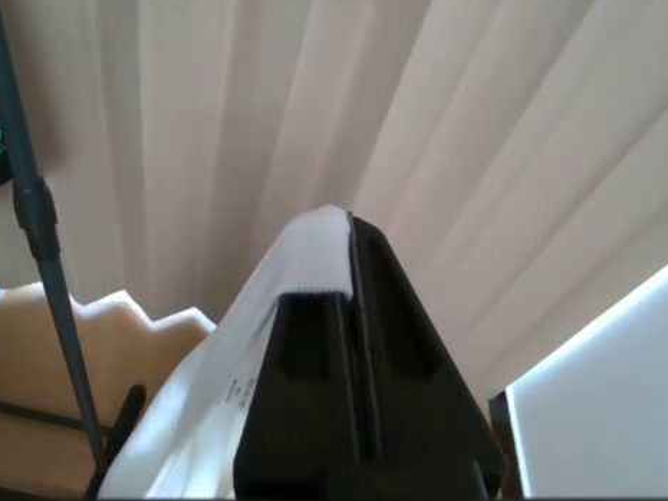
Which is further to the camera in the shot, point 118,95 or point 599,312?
point 599,312

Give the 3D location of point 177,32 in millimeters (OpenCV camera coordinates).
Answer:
(-233, -326, 680)

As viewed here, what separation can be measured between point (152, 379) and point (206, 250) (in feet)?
1.216

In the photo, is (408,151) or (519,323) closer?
(408,151)

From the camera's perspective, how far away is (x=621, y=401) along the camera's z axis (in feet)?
3.232

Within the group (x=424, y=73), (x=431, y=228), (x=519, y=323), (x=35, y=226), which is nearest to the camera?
(x=35, y=226)

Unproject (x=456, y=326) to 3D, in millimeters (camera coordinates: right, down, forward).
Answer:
(298, 187, 1161)

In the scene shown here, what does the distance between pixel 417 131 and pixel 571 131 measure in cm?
23.2

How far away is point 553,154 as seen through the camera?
772 millimetres

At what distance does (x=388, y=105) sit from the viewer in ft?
2.423

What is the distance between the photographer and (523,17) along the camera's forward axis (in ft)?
2.052

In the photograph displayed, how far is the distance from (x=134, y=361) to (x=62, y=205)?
445 mm

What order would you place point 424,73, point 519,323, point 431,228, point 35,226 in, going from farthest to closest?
point 519,323, point 431,228, point 424,73, point 35,226

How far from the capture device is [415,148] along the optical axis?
2.593 ft

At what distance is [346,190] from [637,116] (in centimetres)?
46.1

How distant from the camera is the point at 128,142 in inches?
33.05

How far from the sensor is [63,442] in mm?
1009

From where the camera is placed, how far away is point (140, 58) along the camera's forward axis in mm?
698

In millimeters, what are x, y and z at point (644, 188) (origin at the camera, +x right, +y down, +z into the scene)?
(519, -103, 808)

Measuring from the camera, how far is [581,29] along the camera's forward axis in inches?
24.73

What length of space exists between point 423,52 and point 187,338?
3.107 ft

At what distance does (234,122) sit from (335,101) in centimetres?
18.4
